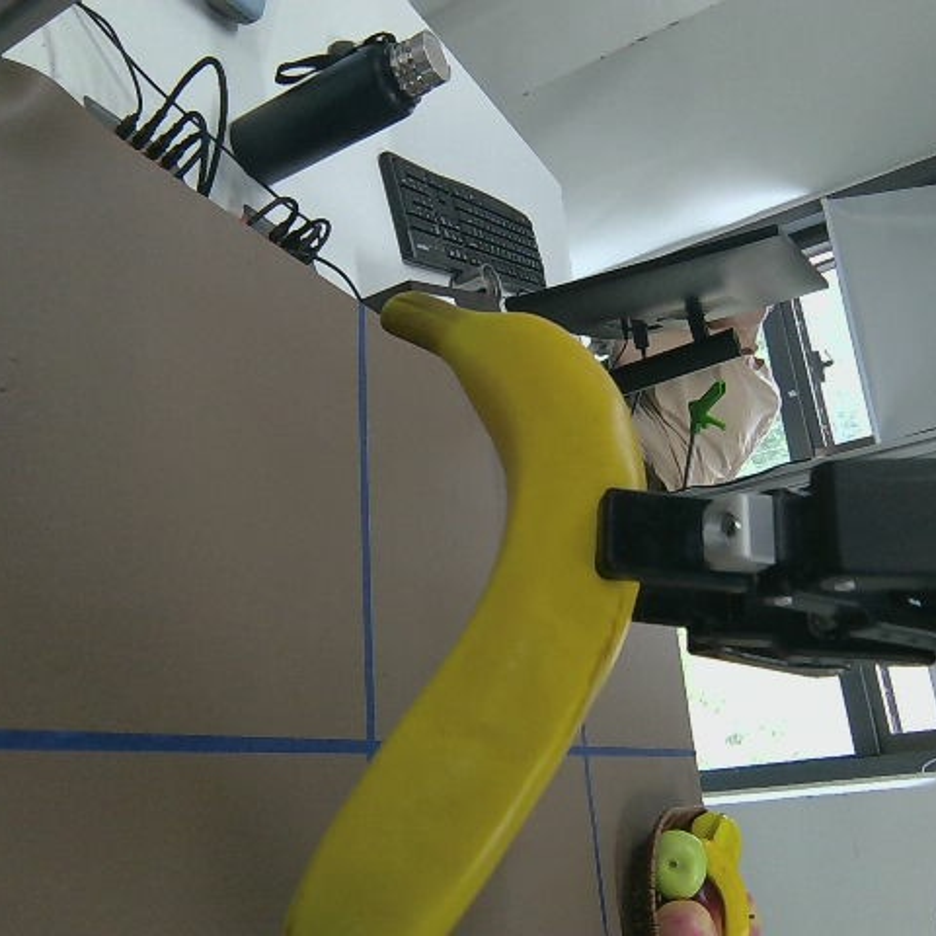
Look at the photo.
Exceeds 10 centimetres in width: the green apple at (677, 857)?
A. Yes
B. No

B

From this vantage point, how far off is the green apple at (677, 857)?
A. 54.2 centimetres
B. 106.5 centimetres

B

